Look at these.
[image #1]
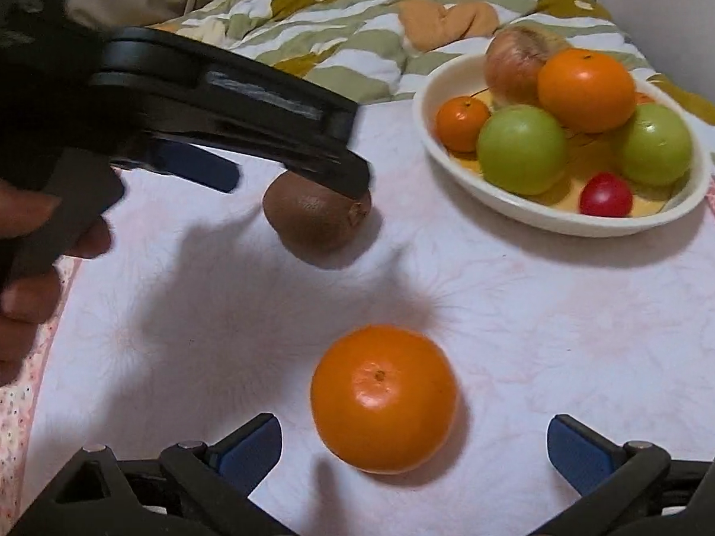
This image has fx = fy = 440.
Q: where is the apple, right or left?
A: right
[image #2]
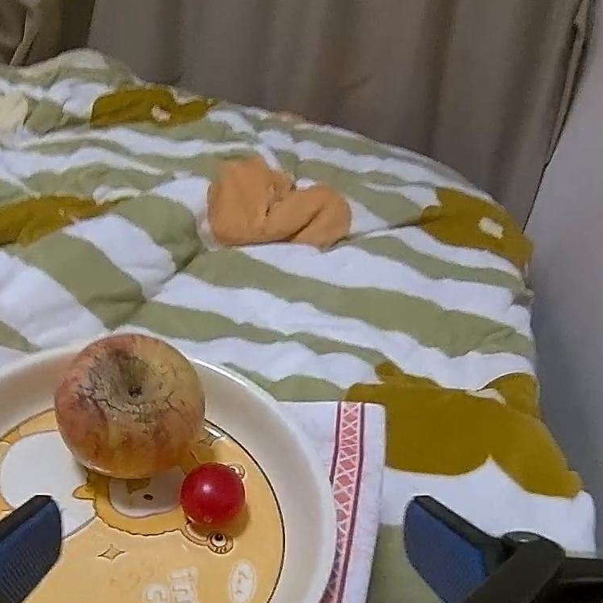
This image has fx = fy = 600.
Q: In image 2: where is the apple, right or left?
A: left
